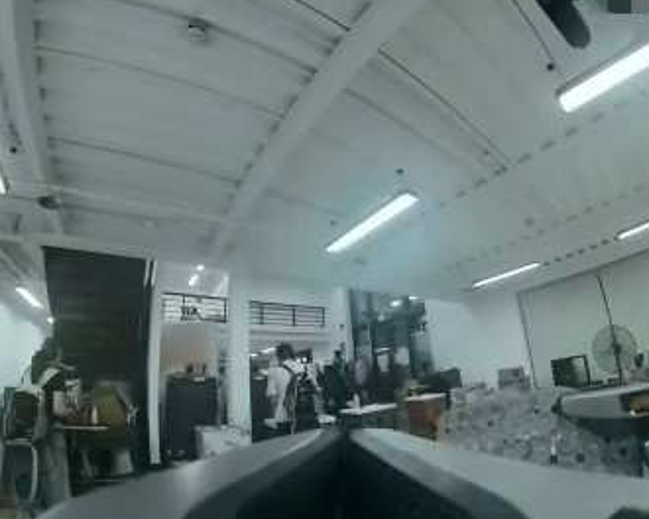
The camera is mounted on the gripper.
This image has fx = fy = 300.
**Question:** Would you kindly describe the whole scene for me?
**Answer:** This is a large indoor workspace with a white beamed ceiling and long, bright light fixtures. A few people stand in the background, including some with backpacks, among tables and equipment. On the right there are a pile of clear, rounded plastic-looking items, a dark monitor and a fan.

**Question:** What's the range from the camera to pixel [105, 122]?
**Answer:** About 5.5ft

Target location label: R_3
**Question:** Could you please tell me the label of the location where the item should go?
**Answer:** The item should go to the location labelled R_3.

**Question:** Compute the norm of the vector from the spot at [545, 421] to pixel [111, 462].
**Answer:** About 11.6ft

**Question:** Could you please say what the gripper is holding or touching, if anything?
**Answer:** The gripper doesn't appear to be holding anything that can be seen.

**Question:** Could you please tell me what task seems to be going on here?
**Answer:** No clear manipulation task is visible; the camera is tilted up toward the ceiling of a workspace where a few people are standing.

